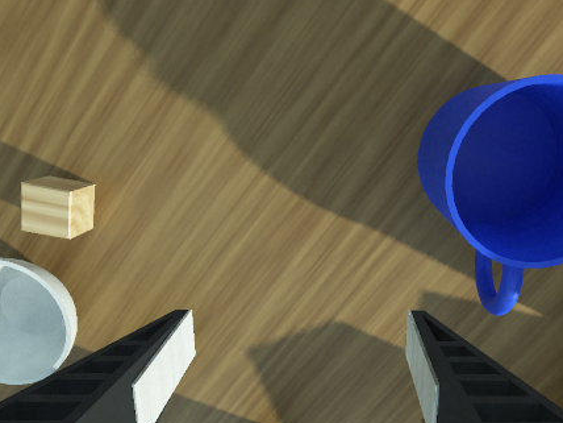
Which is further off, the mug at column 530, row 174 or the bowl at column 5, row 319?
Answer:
The bowl.
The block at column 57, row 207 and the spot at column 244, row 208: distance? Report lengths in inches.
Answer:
4.1in.
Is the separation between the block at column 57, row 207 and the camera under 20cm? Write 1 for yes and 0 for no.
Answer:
0
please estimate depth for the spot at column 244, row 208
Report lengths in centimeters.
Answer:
30.9cm.
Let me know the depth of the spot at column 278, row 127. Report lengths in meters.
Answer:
0.296m.
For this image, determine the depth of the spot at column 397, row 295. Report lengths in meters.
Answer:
0.308m.
